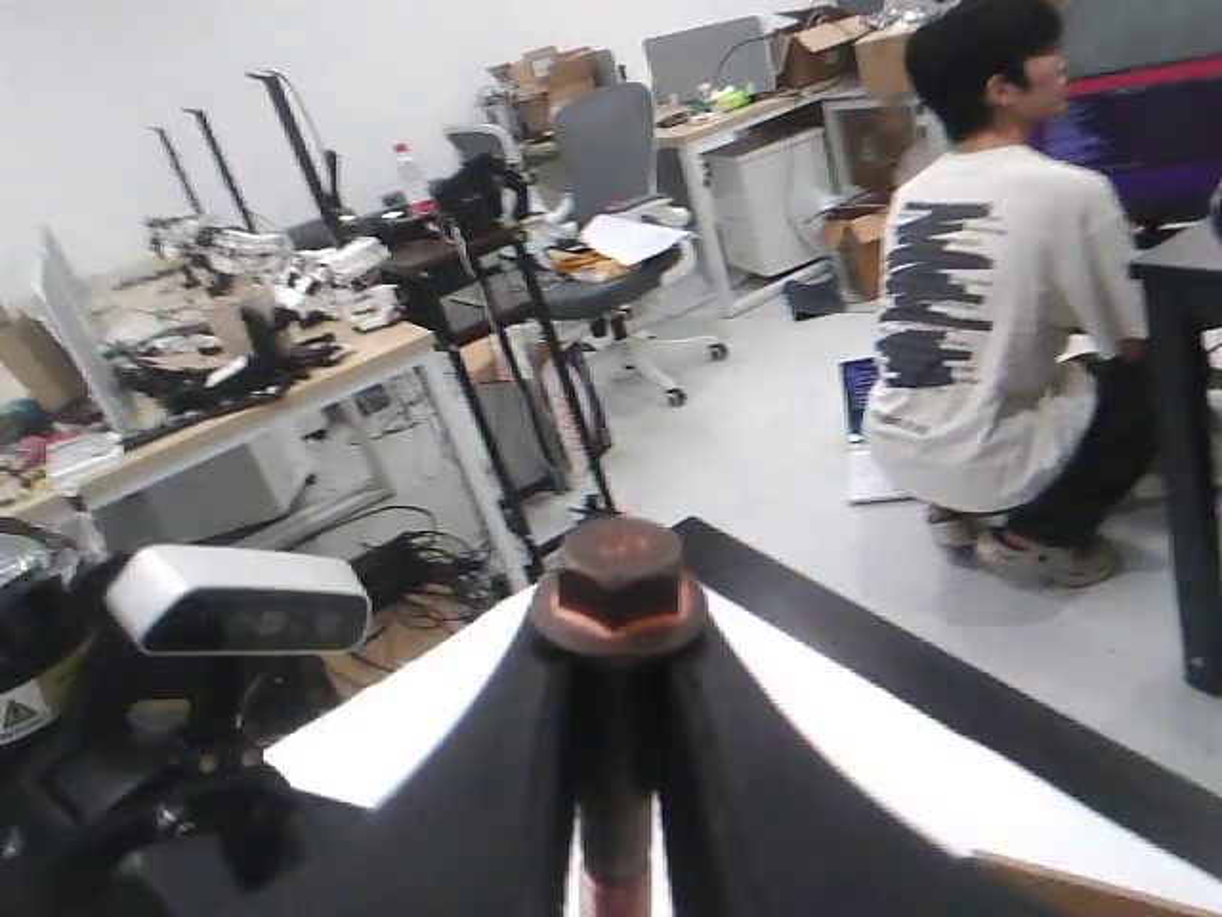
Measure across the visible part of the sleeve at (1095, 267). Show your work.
True span ≈ 26.5 cm
Edge pixels: (1084, 205), (1113, 357)
Apparent span = √((1113 − 1084)² + (357 − 205)²) = 155 px
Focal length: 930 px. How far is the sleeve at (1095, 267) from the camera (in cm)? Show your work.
Distance = focal length × true span ÷ apparent span = 930 × 26.5 ÷ 155 = 159.0 cm
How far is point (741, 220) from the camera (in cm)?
379.6
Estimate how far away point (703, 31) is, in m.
3.91
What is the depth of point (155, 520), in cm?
317.5
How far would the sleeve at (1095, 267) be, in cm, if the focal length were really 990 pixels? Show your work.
Distance = focal length × true span ÷ apparent span = 990 × 26.5 ÷ 155 = 169.3 cm
